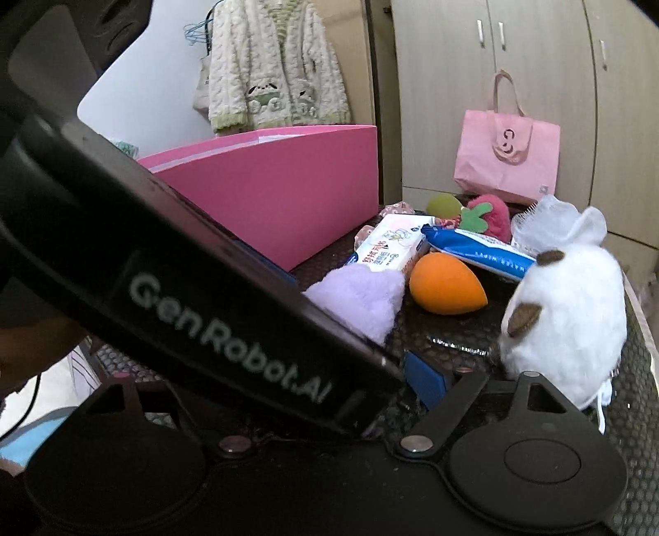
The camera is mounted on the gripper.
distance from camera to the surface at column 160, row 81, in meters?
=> 1.094 m.
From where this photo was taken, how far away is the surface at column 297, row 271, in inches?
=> 9.9 in.
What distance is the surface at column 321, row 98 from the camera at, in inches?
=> 41.1 in.
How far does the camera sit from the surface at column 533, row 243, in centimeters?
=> 19.3 cm.
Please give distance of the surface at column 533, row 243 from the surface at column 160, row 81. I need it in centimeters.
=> 164.8 cm.
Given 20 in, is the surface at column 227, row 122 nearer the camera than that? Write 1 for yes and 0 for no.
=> 0
